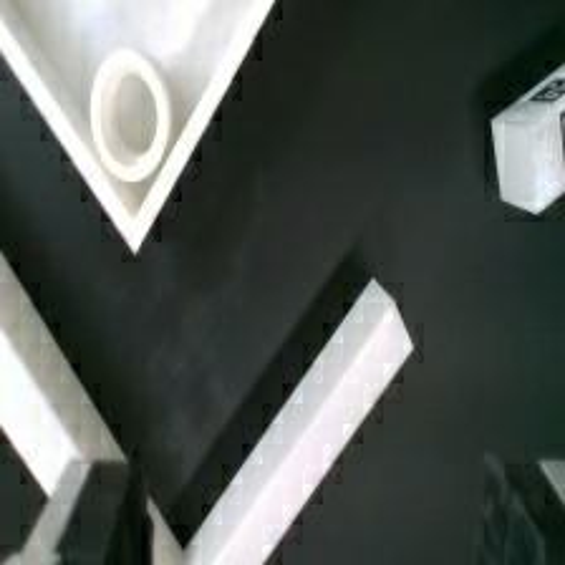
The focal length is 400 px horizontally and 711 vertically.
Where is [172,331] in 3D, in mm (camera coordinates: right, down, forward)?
(-65, 17, 227)

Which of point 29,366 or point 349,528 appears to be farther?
point 349,528

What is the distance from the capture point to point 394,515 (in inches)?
10.79

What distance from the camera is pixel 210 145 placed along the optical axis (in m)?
0.22

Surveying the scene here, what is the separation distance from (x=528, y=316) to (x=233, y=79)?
8.49 inches

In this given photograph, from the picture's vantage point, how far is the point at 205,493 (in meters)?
0.24

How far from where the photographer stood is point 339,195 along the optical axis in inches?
9.24

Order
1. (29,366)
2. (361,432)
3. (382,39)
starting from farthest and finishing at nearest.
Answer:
(361,432) → (382,39) → (29,366)

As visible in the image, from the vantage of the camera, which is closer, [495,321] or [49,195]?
[49,195]

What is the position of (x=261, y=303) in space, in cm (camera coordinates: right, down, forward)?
(-1.5, 0.9, 23.5)

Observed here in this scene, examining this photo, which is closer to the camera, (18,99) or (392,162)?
(18,99)

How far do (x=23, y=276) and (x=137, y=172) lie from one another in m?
0.08

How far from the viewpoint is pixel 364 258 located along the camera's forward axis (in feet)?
0.80

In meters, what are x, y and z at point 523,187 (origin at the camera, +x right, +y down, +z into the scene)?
(0.138, -0.030, 0.232)

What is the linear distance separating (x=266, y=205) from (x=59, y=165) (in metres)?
0.11

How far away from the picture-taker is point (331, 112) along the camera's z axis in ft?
0.74

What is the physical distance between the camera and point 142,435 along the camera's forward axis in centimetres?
23.2

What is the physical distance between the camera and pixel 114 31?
197mm

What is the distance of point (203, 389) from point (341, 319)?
0.09 meters

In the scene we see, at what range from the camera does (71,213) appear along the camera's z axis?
0.682ft

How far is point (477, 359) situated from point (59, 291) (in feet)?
0.84

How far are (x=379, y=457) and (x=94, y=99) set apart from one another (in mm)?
205

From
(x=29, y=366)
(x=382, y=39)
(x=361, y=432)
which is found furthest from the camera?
(x=361, y=432)
